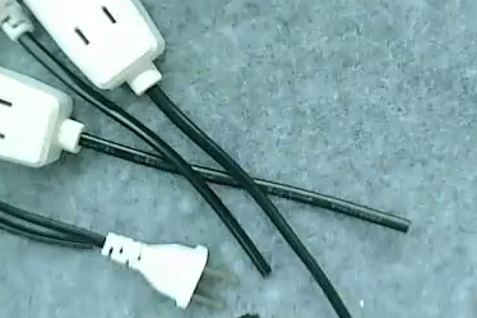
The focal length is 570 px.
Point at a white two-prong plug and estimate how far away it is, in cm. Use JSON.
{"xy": [174, 267], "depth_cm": 22.6}
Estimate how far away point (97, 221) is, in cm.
23.3
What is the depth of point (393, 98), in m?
0.218
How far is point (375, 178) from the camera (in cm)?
22.6
